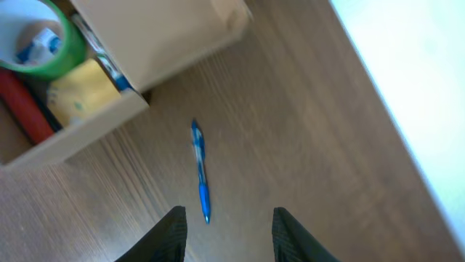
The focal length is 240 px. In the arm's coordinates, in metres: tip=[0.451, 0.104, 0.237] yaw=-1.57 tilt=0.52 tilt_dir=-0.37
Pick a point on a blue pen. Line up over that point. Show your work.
Blue pen: at (199, 143)
Spot straight below the gripper: (195, 162)
Offset right in the picture ≈ 0.005 m
Offset up in the picture ≈ 0.029 m
Picture right, in the arm's axes = (cos(yaw), sin(yaw)) = (cos(-1.57), sin(-1.57)) = (0.001, -1.000)
Picture up, in the arm's axes = (-sin(yaw), cos(yaw)) = (1.000, 0.001)
Move = offset right × picture right + offset up × picture up = 0.005 × (0.001, -1.000) + 0.029 × (1.000, 0.001) = (0.029, -0.005) m
Target = tip + move = (0.451, 0.104) + (0.029, -0.005) = (0.480, 0.099) m
Length of the move = √(0.029² + (-0.005)²) = 0.029 m
Already lined up (within 0.02 m)? 0.029 ≥ 0.02, so no
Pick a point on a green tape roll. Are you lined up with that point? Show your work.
Green tape roll: at (70, 57)
Spot straight below the gripper: (195, 162)
Offset right in the picture ≈ -0.153 m
Offset up in the picture ≈ 0.130 m
Picture right, in the arm's axes = (cos(yaw), sin(yaw)) = (cos(-1.57), sin(-1.57)) = (0.001, -1.000)
Picture up, in the arm's axes = (-sin(yaw), cos(yaw)) = (1.000, 0.001)
Move = offset right × picture right + offset up × picture up = -0.153 × (0.001, -1.000) + 0.130 × (1.000, 0.001) = (0.130, 0.153) m
Target = tip + move = (0.451, 0.104) + (0.130, 0.153) = (0.581, 0.257) m
Length of the move = √(0.130² + 0.153²) = 0.201 m
Lined up (within 0.02 m)? 0.201 ≥ 0.02, so no
